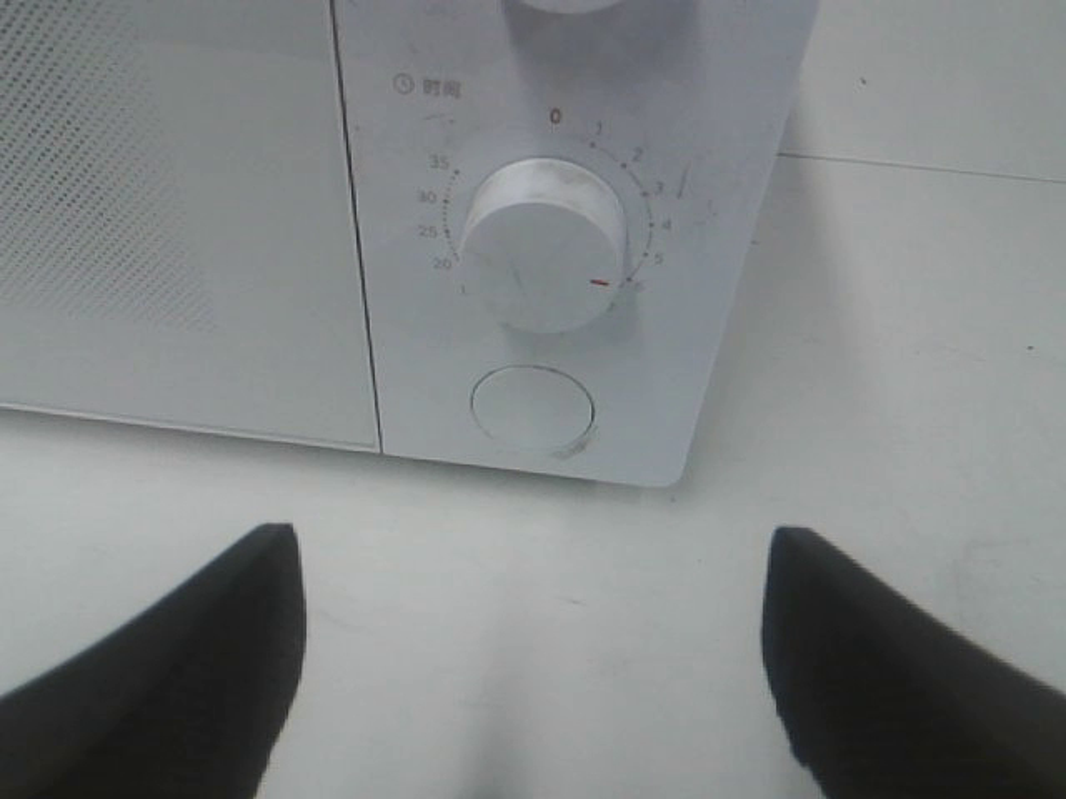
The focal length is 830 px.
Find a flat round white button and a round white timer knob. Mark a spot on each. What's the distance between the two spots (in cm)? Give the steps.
Flat round white button: pixel (535, 411), depth ≈ 24.0 cm
Round white timer knob: pixel (542, 247), depth ≈ 18.0 cm
Offset in the image plane ≈ 3.9 cm
Depth offset = 24.0 − 18.0 = 6.0 cm
Straight-line distance = √(offset in the image plane² + depth offset²) = √(3.9² + 6.0²) = 7.2 cm
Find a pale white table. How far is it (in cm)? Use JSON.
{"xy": [910, 335], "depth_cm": 35.1}
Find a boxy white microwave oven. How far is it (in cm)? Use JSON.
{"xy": [735, 148], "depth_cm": 17.7}
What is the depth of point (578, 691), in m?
0.23
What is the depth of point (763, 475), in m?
0.29
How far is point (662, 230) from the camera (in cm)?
19.3
